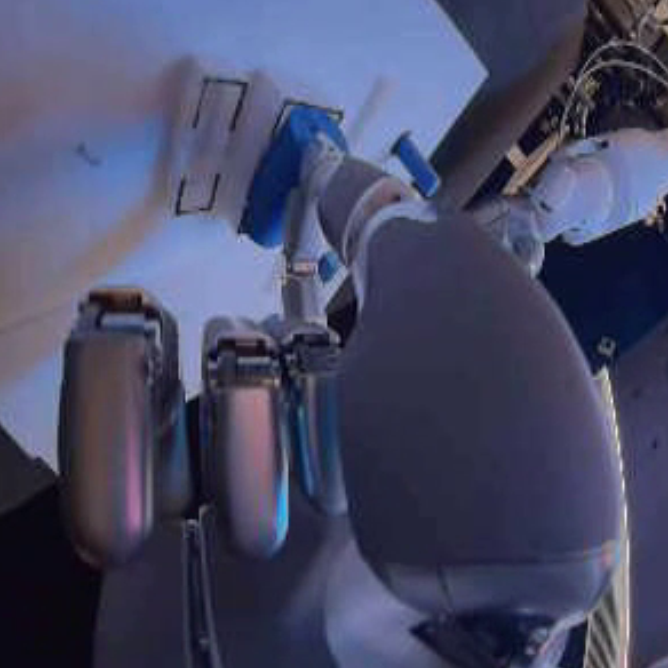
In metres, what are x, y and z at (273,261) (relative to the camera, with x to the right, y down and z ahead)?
(-0.050, -0.047, 0.250)

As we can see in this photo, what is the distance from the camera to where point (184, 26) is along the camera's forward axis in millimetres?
75

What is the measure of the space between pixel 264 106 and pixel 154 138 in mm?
51

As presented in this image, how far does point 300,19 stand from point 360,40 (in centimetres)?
4.3

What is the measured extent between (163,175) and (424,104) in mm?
207

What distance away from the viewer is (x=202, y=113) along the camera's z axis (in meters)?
0.107

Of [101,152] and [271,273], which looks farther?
[271,273]

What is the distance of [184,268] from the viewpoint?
176mm

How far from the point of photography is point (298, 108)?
13.3 centimetres

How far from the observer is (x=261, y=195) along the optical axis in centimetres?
14.4

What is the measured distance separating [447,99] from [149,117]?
249 mm

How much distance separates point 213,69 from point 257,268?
0.149 m

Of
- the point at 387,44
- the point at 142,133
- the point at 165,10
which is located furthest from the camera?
the point at 387,44

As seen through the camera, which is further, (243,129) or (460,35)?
(460,35)

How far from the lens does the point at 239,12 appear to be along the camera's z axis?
3.29 inches

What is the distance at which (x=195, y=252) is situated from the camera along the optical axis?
17.3 centimetres

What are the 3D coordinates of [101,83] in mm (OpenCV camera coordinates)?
(-76, -61, 70)

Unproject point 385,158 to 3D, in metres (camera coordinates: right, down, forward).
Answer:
(0.044, -0.120, 0.247)

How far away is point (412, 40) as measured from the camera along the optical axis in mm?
153

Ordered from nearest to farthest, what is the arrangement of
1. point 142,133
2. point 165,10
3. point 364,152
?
point 165,10 < point 142,133 < point 364,152

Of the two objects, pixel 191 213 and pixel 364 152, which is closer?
pixel 191 213

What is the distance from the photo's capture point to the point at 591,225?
0.311m

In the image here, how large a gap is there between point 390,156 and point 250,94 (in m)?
0.166
